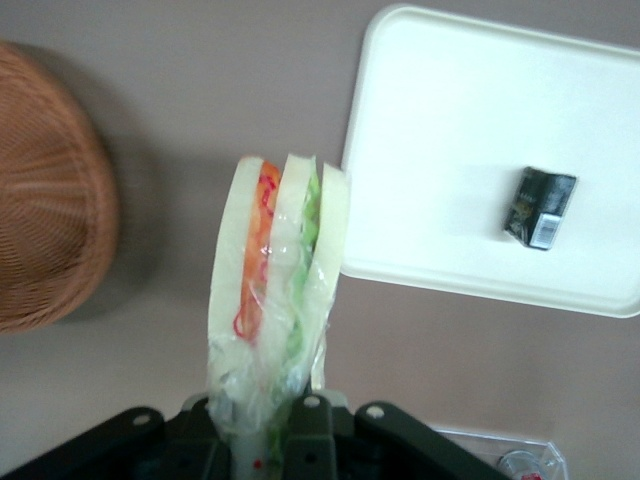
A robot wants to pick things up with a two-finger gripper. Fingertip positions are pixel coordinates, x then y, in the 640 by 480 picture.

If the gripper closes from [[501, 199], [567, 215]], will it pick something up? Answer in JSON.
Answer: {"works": true}

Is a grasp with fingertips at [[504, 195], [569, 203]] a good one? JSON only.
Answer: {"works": true}

